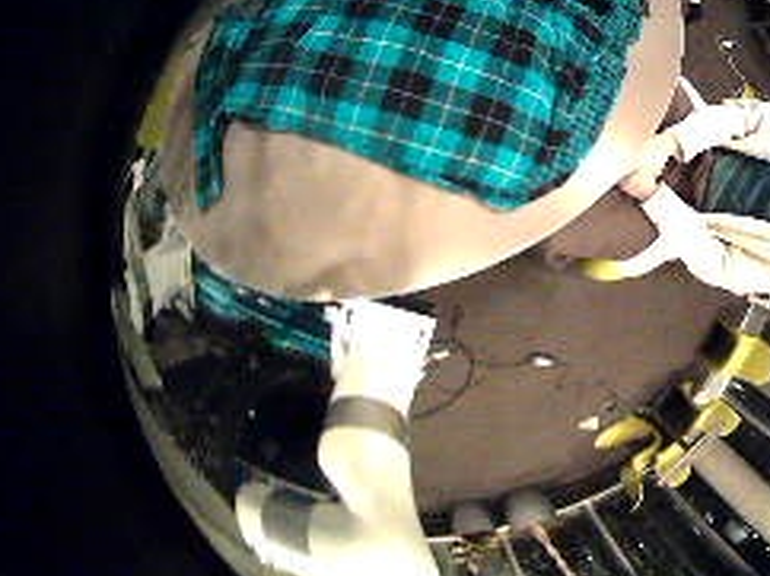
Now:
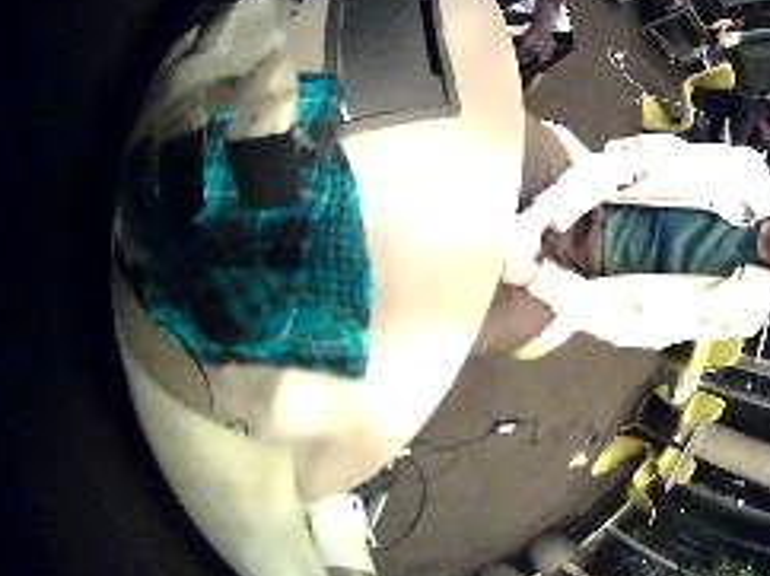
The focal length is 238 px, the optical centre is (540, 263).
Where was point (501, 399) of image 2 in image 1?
[548, 330]
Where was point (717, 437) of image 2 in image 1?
[718, 453]
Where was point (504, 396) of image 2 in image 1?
[552, 328]
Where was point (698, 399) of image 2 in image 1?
[717, 407]
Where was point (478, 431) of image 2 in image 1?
[516, 356]
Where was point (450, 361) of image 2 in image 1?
[612, 174]
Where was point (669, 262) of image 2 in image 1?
[765, 210]
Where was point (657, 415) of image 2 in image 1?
[673, 409]
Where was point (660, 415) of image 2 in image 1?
[676, 410]
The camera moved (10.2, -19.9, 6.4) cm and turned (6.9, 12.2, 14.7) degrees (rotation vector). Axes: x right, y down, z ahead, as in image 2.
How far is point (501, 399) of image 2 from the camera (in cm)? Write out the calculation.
Same point in image 1: (548, 330)
Lens distortion: too large to triangulate
Estimated depth ≈ 119.0 cm
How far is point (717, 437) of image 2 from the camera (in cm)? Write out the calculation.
Same point in image 1: (718, 453)
Lens distortion: too large to triangulate
Estimated depth ≈ 224.5 cm
